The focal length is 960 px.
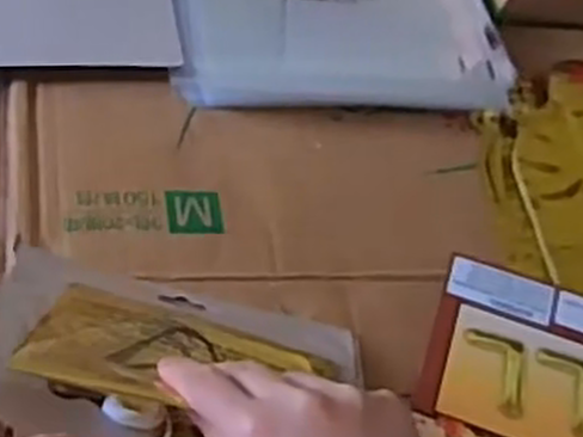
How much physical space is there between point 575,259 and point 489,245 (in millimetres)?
56

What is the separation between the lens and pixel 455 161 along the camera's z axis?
0.669m

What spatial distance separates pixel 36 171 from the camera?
590 millimetres

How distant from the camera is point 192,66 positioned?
25.94 inches

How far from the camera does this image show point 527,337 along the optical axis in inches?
23.54

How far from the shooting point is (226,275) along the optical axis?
1.899 feet

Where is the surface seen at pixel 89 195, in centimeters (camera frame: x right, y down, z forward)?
(-12.5, -1.5, 58.8)

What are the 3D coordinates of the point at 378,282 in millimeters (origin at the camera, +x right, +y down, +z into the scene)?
(47, 38, 598)

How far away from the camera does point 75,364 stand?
0.426m

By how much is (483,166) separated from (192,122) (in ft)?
0.615

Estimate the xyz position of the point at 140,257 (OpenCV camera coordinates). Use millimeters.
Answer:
(-90, 23, 570)

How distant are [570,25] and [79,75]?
14.27 inches

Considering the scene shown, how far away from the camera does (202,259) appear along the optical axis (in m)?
0.581

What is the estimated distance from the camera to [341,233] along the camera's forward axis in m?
0.616

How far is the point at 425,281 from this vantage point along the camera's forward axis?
1.982 ft
